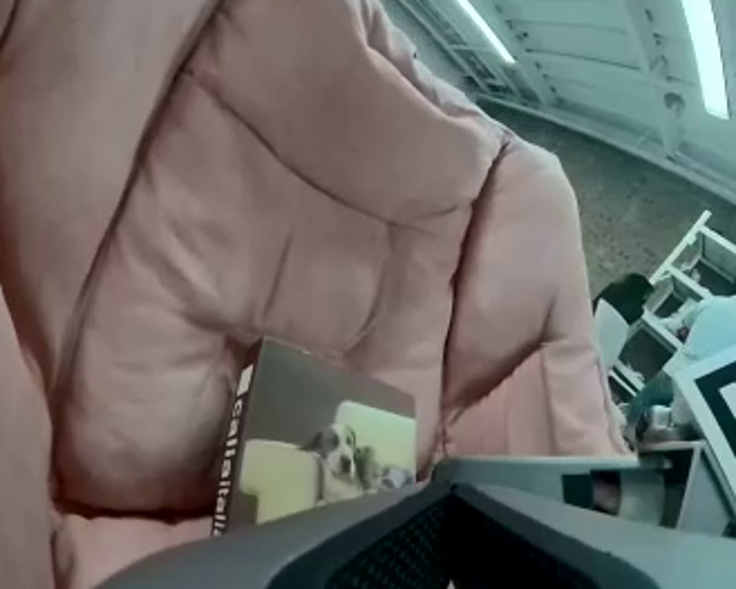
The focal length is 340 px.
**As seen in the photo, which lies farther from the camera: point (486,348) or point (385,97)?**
Point (486,348), it's more distant.

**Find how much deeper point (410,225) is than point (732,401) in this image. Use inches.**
Depth difference is 11.4 inches.

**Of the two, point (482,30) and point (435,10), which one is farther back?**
Point (435,10) sits farther back.

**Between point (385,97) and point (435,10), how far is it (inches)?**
Best guess: 211.2 inches.

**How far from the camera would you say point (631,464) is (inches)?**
It's roughly 4.2 inches from the lens.

